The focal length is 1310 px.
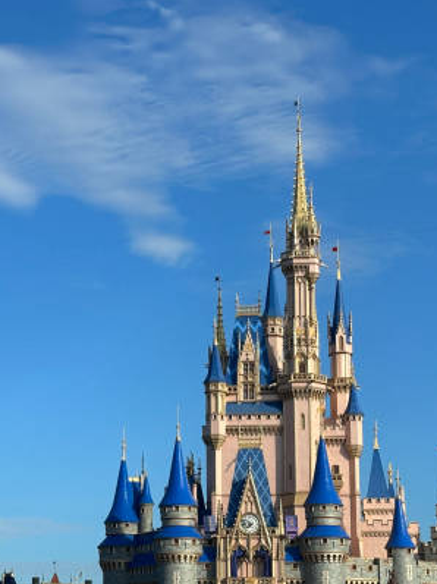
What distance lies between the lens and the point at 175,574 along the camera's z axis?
7148 cm

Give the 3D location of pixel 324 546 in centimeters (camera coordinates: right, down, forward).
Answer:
(580, 1391, 7160)

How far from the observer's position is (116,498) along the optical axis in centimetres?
7938

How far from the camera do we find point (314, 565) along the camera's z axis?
71439 millimetres

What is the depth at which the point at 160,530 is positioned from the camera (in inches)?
2863

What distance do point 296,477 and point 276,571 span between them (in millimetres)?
8339

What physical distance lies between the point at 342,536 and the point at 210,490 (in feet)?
33.8

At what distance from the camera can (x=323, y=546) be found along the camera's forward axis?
235 feet

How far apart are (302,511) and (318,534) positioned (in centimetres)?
676

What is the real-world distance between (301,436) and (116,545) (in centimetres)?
1295

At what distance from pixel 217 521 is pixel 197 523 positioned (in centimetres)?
228

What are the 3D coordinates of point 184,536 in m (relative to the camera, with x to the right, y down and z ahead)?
(-1.90, 13.45, 71.89)

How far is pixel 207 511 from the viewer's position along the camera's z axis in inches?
3133

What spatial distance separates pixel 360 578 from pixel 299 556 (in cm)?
387

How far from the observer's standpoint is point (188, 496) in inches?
2900

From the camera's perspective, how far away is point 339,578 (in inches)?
2809

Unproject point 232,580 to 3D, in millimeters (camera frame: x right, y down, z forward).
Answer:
(767, 15876, 71959)

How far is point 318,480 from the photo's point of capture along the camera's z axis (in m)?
73.6
